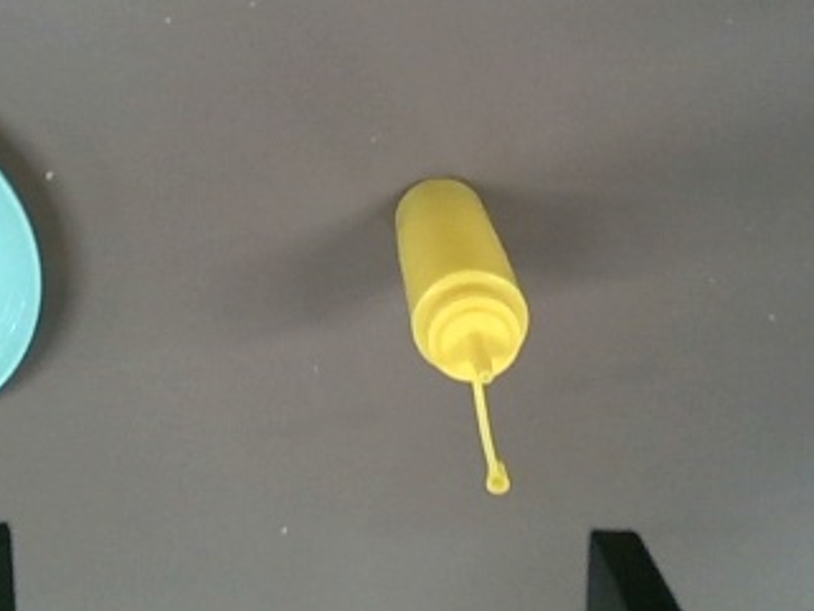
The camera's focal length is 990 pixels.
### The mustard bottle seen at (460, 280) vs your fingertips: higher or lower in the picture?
The mustard bottle seen at (460, 280) is higher in the picture.

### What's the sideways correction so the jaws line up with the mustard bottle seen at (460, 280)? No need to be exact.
5 cm right, approximately.

